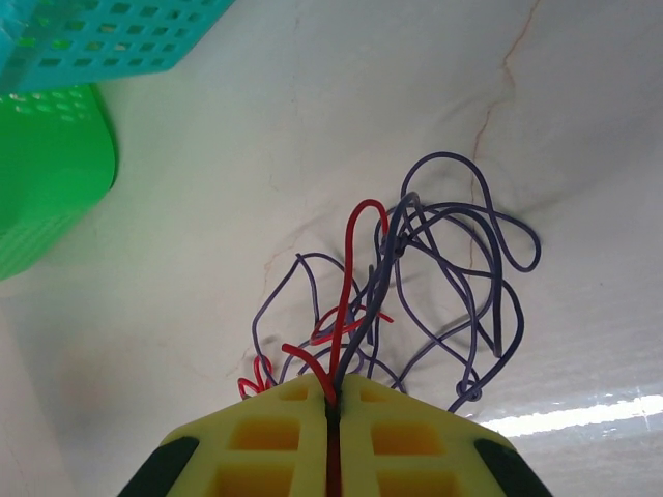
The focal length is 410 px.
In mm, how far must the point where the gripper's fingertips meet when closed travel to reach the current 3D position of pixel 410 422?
26

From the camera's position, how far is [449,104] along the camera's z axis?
0.497 ft

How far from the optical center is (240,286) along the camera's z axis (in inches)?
8.93

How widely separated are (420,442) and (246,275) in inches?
6.49

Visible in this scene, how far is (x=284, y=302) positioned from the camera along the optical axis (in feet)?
0.70

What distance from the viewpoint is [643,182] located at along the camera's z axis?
0.413ft

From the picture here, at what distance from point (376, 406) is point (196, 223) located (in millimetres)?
188

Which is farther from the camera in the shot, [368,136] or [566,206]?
[368,136]

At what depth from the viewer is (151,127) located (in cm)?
24.0

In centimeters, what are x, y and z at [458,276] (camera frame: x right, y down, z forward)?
(5.1, 1.1, 16.2)

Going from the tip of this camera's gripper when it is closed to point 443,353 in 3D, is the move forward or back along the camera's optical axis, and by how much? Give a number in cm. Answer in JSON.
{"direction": "forward", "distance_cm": 7.8}

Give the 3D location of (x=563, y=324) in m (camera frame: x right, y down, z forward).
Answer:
(0.084, 0.027, 0.145)

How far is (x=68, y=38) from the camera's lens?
141mm

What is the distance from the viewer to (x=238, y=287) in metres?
0.23

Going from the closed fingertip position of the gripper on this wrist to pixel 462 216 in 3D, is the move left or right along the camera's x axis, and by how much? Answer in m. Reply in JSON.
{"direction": "right", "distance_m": 0.050}

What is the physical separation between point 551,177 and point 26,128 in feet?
0.79

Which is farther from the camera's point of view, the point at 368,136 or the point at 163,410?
the point at 163,410

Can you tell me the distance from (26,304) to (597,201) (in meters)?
0.46

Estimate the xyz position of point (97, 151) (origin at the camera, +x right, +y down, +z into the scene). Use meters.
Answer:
(-0.140, -0.059, 0.245)

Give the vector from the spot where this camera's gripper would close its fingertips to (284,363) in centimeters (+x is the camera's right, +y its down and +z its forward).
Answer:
(-2.6, 2.9, 12.6)

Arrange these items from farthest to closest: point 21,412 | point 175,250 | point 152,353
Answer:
point 21,412
point 152,353
point 175,250

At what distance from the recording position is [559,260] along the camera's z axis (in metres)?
0.14

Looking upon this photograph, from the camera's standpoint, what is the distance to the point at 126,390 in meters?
0.32

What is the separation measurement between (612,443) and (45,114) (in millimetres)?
299

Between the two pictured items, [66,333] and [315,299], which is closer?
[315,299]

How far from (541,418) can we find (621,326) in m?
0.05

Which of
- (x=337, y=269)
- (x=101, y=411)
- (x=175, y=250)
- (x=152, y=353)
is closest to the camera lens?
(x=337, y=269)
